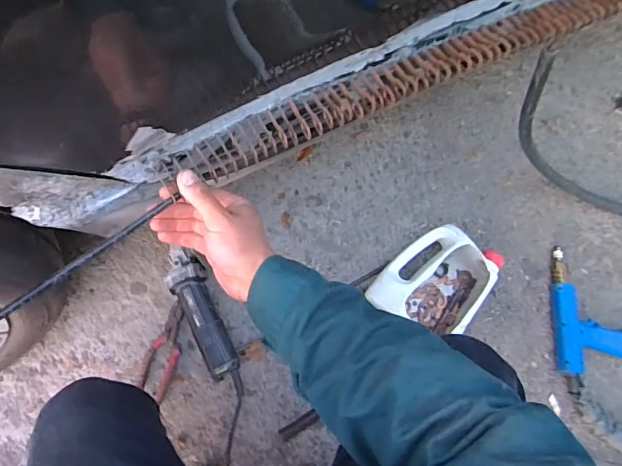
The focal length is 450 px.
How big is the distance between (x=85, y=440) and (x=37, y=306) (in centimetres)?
19.4

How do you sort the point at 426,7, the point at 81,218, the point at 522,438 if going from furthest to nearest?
the point at 426,7, the point at 81,218, the point at 522,438

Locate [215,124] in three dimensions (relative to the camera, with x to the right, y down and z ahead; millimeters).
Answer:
(-102, -117, 480)

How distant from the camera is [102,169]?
0.425 metres

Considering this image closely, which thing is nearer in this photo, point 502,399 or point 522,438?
point 522,438

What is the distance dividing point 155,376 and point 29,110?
0.627 meters

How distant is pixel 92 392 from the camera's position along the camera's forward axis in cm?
61.1

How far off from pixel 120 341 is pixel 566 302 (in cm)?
85.4

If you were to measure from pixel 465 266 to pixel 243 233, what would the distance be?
2.008 ft

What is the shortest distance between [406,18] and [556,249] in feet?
2.033

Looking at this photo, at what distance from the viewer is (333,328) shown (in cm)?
39.2

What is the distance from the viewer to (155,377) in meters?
0.824

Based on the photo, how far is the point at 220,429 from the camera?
803 millimetres

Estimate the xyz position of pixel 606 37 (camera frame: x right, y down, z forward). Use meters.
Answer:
(0.721, -0.479, 1.135)

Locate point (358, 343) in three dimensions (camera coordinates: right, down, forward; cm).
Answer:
(4.0, 9.3, 38.1)

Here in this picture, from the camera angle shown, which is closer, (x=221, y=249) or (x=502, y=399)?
(x=502, y=399)

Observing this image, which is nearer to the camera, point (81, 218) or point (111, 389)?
point (81, 218)

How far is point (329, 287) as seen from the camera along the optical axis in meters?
0.417

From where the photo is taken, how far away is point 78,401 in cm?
59.7

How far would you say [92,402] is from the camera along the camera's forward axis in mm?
602

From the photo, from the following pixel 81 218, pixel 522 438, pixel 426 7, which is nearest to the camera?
pixel 522 438

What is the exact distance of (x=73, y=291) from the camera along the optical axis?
867 mm

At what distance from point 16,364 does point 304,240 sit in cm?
59.4
